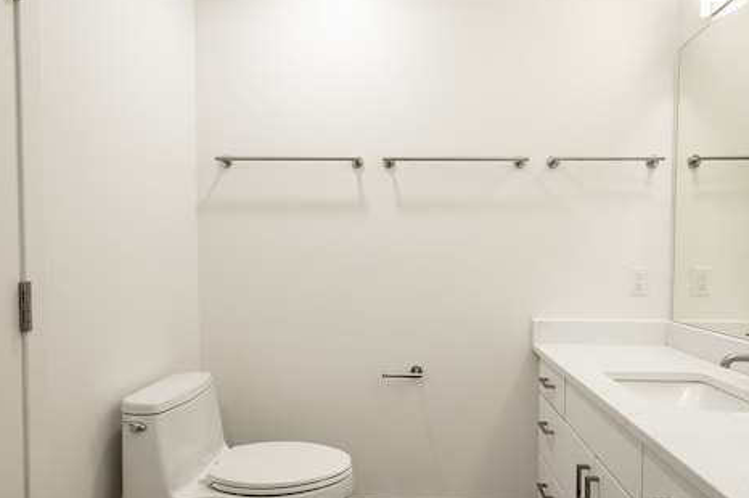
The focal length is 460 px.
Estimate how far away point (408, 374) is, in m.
2.02
